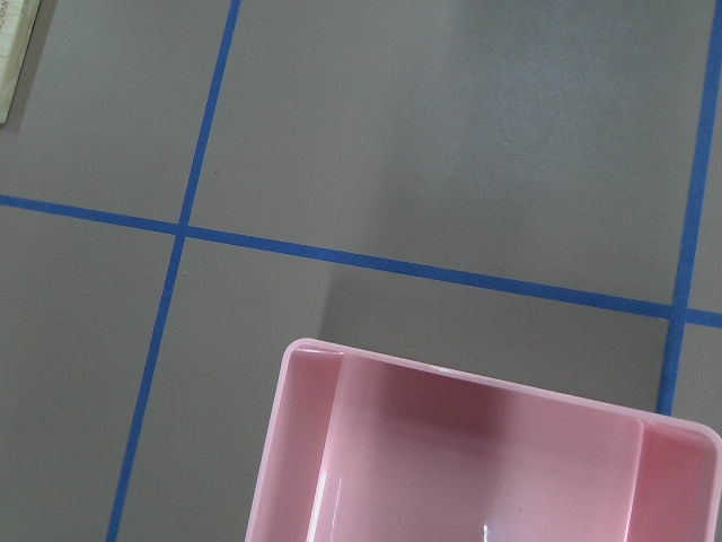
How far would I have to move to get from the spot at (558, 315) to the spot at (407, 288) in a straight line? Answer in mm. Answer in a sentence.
The real-world distance between the spot at (558, 315) and the spot at (407, 288) is approximately 115 mm.
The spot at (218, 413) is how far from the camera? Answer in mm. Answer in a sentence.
Measured from the camera, the spot at (218, 413) is 440 mm away.
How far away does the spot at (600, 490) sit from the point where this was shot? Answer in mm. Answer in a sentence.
The distance between the lens and the spot at (600, 490) is 362 mm.
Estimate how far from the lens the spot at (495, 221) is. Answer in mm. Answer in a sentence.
Measured from the camera, the spot at (495, 221) is 405 mm away.
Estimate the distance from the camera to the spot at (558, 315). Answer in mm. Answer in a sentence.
The spot at (558, 315) sits 386 mm from the camera.
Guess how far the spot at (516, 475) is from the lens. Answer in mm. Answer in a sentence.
The camera depth at the spot at (516, 475) is 377 mm.
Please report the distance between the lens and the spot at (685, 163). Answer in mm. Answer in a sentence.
In this image, the depth of the spot at (685, 163) is roughly 378 mm.
